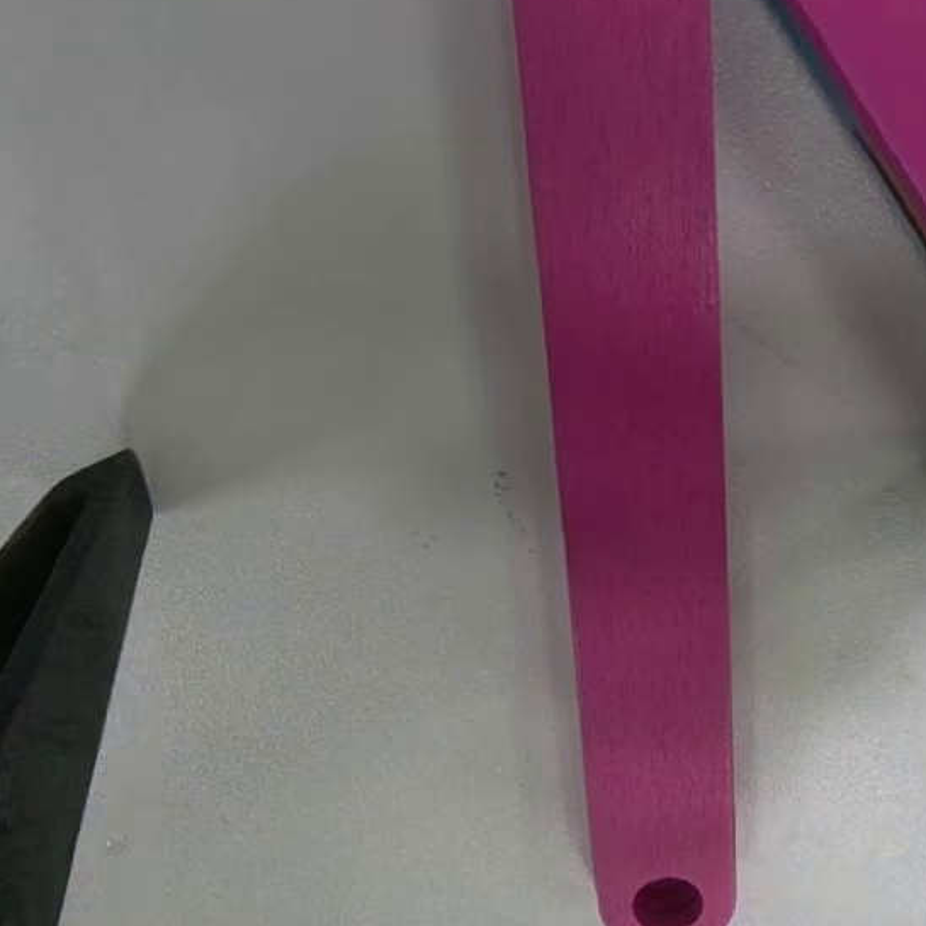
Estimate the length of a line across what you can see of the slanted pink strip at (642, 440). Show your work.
True span ≈ 1.8 cm
Edges: (554, 445), (725, 437)
Span in the image = sqrt((725 - 554)^2 + (445 - 437)^2) = 171 px
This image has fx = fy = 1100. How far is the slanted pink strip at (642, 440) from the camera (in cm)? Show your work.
Distance from the camera = focal length * true span / span in the image = 1100 * 1.8 / 171 = 11.6 cm
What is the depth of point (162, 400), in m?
0.12
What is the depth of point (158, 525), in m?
0.13
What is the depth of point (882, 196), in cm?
10.9
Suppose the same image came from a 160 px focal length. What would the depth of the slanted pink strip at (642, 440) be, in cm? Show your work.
Distance from the camera = focal length * true span / span in the image = 160 * 1.8 / 171 = 1.7 cm
